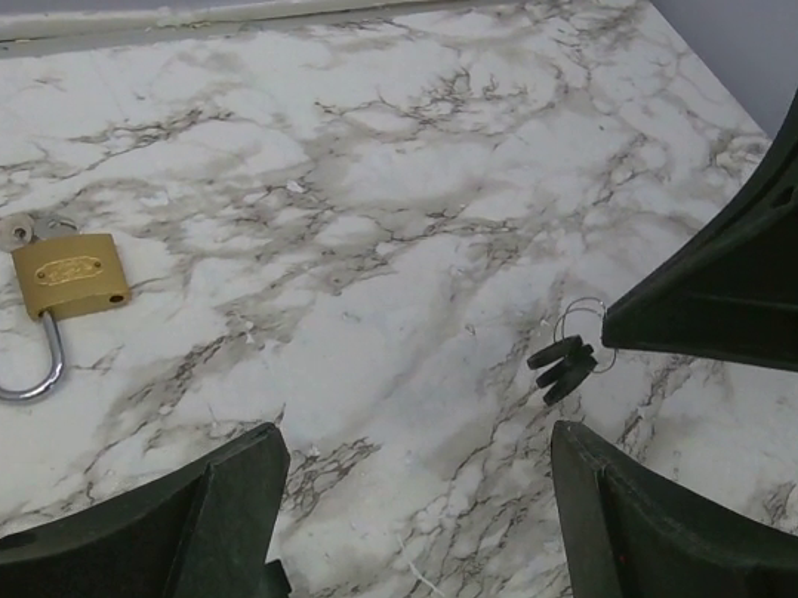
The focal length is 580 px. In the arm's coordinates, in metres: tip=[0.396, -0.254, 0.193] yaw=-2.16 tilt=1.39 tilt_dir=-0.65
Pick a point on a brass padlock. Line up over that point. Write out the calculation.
Brass padlock: pixel (70, 274)
Going straight down, the gripper lands at: (320, 558)
Error right in the image ≈ -0.145 m
Error up in the image ≈ 0.129 m
Image right, in the arm's axes = (cos(yaw), sin(yaw)) = (cos(-2.16), sin(-2.16)) = (-0.556, -0.831)
Image up, in the arm's axes = (-sin(yaw), cos(yaw)) = (0.831, -0.556)
Move = error right × image right + error up × image up = -0.145 × (-0.556, -0.831) + 0.129 × (0.831, -0.556) = (0.188, 0.049) m
New position = tip + move = (0.396, -0.254) + (0.188, 0.049) = (0.584, -0.205) m
Distance to move = √(0.188² + 0.049²) = 0.194 m
Lined up to begin with (within 0.02 m)? 0.194 ≥ 0.02, so no
